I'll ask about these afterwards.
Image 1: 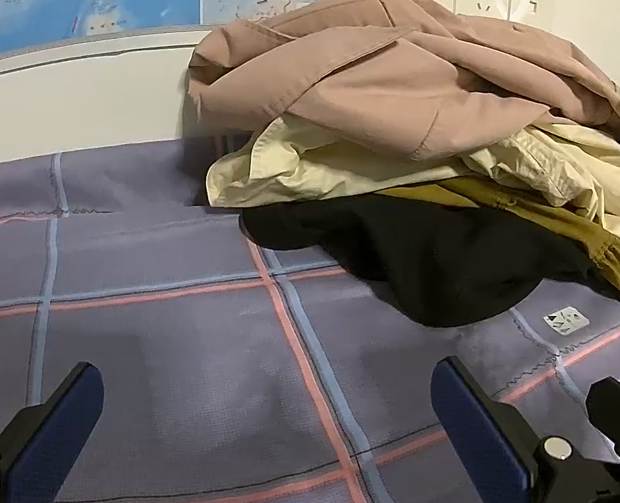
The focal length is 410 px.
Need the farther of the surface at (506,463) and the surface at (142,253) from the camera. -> the surface at (142,253)
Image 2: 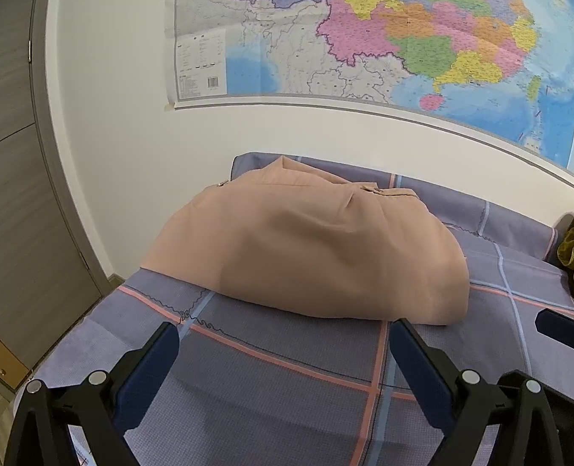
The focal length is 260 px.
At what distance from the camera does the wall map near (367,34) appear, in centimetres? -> 29.3 centimeters
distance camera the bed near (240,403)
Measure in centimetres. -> 14.8 centimeters
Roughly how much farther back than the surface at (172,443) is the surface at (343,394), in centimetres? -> 3.8 centimeters
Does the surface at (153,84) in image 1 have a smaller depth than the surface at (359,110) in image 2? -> yes
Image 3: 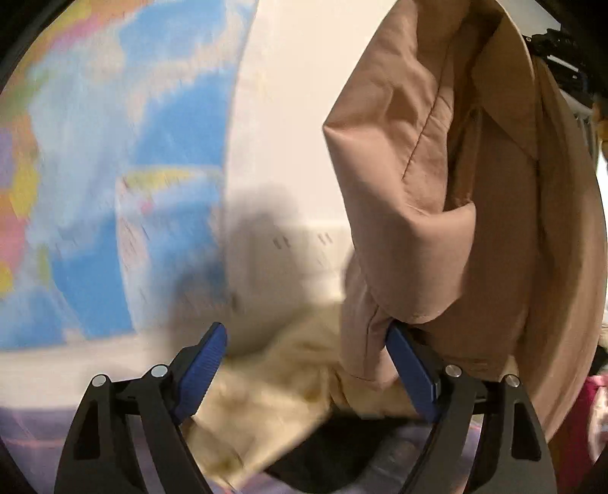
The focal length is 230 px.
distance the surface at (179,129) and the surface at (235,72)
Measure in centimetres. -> 10.4 centimeters
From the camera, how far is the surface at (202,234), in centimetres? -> 26.4 centimeters
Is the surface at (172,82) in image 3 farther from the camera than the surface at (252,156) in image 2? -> no
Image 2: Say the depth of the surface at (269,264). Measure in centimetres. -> 22.3 centimeters
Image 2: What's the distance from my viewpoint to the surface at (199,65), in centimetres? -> 42.4 centimeters
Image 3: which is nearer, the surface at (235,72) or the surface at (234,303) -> the surface at (235,72)
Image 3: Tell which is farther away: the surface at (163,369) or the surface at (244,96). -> the surface at (244,96)
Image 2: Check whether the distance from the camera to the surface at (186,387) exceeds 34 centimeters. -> no
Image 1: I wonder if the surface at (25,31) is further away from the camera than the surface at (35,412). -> yes
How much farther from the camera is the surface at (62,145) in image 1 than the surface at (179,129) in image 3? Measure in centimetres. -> 6.9 centimeters
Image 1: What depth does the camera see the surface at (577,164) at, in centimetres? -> 22.6 centimeters
